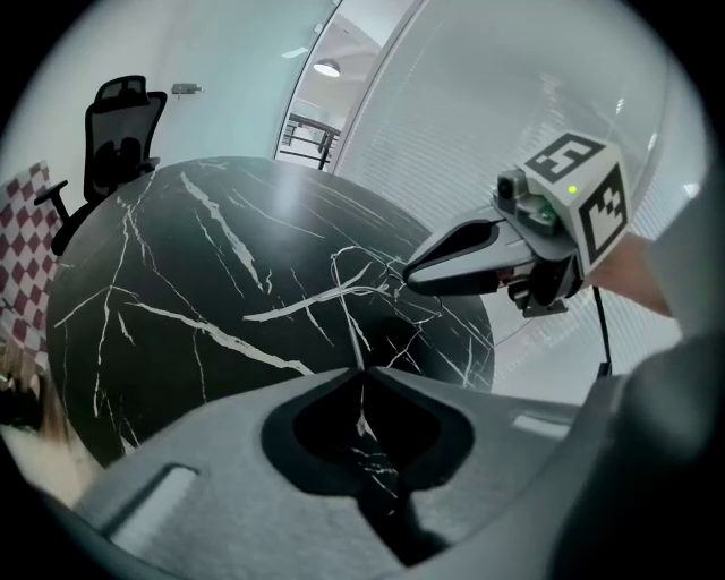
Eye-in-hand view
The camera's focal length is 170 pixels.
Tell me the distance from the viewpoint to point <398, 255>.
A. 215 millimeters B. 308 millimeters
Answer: B
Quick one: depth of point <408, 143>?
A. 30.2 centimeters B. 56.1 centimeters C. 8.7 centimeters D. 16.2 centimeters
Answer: B
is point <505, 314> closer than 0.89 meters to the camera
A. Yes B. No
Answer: A
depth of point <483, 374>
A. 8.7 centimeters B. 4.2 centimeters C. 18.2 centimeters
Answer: C
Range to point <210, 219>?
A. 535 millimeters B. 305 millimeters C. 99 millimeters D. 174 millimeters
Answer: D
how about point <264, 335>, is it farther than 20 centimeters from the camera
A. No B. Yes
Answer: A
